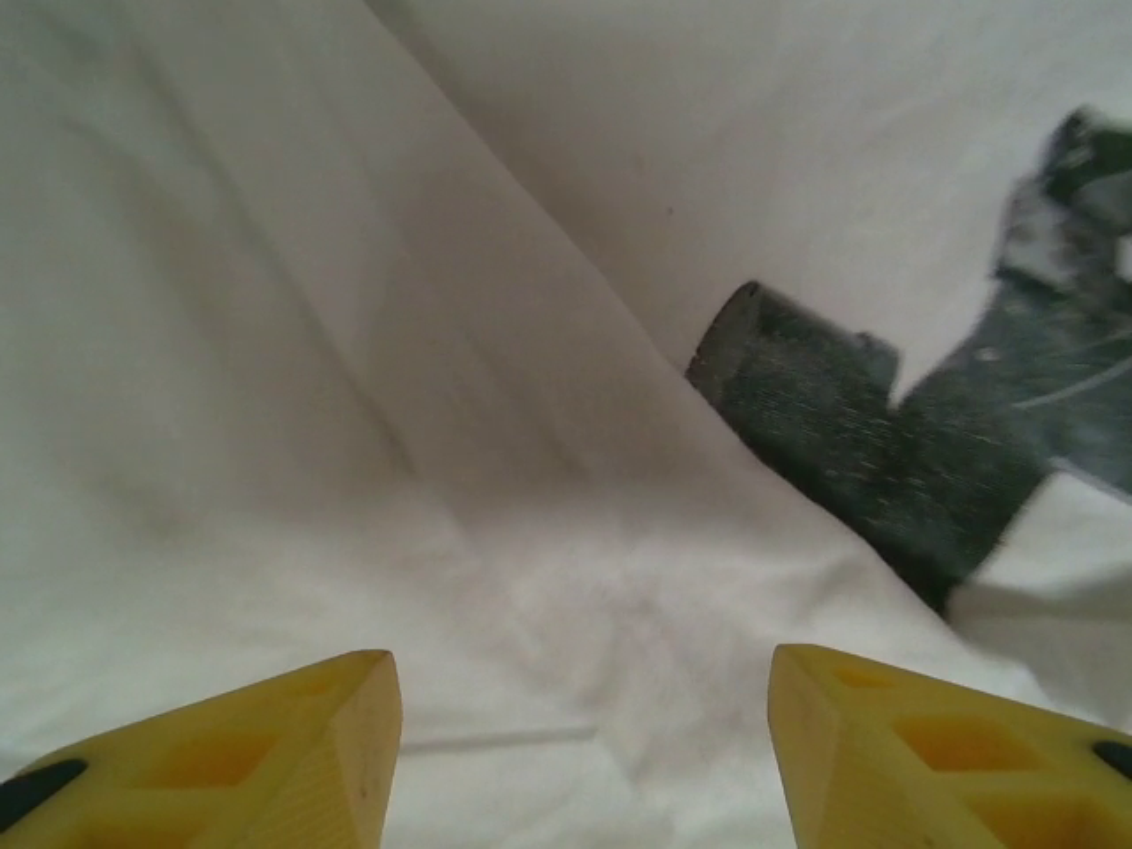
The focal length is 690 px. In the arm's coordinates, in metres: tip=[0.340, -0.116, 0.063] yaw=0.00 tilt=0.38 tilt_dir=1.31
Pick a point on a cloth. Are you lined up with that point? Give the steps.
Cloth: pixel (344, 388)
Going straight down, the gripper lands at: (561, 580)
Gap right in the image ≈ -0.040 m
Gap up in the image ≈ 0.039 m
Image right, in the arm's axes = (cos(yaw), sin(yaw)) = (cos(0.00), sin(0.00)) = (1.000, 0.000)
Image up, in the arm's axes = (-sin(yaw), cos(yaw)) = (0.000, 1.000)
Move = gap right · image right + gap up · image up = -0.040 · (1.000, 0.000) + 0.039 · (0.000, 1.000) = (-0.040, 0.039) m
Goal = tip + move = (0.340, -0.116) + (-0.040, 0.039) = (0.300, -0.077) m
Distance to move = √((-0.040)² + 0.039²) = 0.056 m
Lined up (within 0.02 m)? 0.056 ≥ 0.02, so no
